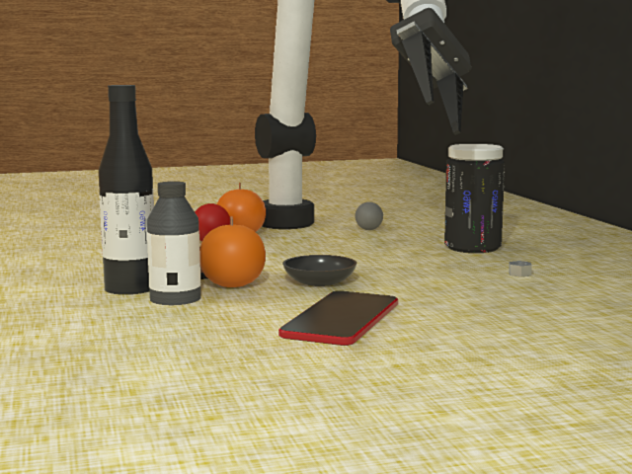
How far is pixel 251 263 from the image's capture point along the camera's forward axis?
1.052m

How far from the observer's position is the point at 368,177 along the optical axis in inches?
77.84

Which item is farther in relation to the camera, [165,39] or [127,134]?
[165,39]

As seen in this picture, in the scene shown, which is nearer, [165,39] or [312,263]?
[312,263]

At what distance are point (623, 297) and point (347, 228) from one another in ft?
1.631

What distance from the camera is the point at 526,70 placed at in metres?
1.675

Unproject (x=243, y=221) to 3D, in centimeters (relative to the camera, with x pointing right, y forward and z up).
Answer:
(-10.4, 133.7, 2.2)

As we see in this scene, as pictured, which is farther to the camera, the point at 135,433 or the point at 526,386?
the point at 526,386

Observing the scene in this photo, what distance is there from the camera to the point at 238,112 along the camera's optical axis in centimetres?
388.1

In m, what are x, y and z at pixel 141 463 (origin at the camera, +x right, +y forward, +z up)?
(-0.116, 0.625, -0.151)

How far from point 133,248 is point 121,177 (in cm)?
8.1

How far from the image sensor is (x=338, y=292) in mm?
1023

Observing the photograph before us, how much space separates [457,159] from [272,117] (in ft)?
1.018

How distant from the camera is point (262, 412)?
71.2cm

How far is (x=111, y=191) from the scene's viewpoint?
1028 mm

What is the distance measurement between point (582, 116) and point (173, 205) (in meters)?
0.796

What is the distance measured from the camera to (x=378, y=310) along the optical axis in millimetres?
954
